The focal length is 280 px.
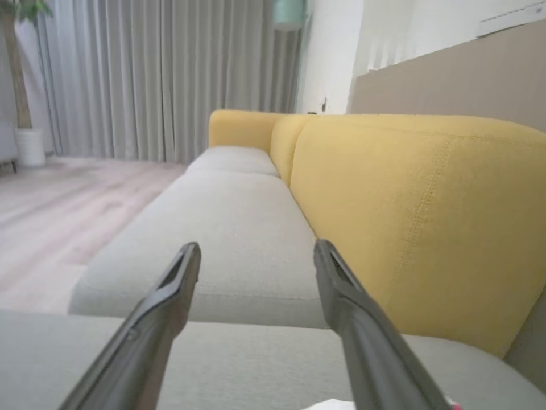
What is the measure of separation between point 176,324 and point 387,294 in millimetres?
502

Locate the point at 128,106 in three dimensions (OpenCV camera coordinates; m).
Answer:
(-1.731, -1.173, 3.324)

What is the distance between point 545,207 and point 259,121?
94.16 inches

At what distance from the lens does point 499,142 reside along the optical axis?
0.446m

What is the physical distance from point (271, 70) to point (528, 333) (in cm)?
342.4

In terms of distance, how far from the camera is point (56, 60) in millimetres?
3086

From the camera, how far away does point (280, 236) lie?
29.11 inches

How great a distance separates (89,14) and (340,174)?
371.0cm

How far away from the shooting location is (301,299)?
21.24 inches

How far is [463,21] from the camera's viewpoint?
1219 mm

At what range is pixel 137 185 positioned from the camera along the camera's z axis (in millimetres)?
2371

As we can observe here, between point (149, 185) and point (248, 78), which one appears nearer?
point (149, 185)

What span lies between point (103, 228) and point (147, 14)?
9.007ft

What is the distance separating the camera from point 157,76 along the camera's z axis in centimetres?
326.8

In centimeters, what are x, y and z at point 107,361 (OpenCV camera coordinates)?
(-3.8, 3.6, 5.8)

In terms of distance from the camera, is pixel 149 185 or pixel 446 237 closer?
pixel 446 237

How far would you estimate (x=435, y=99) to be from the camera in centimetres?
92.0

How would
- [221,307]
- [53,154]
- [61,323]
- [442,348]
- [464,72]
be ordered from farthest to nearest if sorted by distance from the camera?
[53,154] → [464,72] → [221,307] → [442,348] → [61,323]

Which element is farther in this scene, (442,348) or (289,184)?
(289,184)

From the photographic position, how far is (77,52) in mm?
3094

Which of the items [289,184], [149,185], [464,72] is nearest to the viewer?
[464,72]

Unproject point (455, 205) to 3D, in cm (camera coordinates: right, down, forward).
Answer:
(27.5, 0.1, 44.3)

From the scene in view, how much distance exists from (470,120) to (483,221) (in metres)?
0.175
